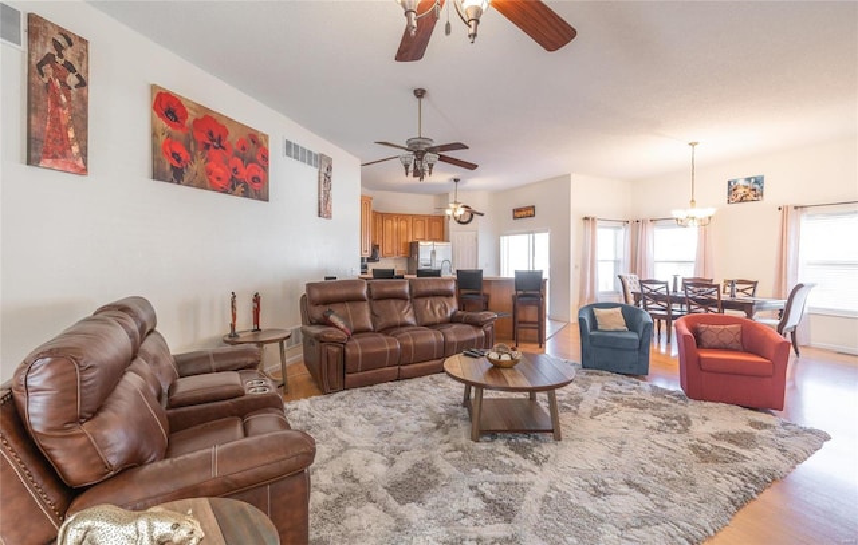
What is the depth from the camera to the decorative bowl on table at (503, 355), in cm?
275.9
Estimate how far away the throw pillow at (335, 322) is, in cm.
357.8
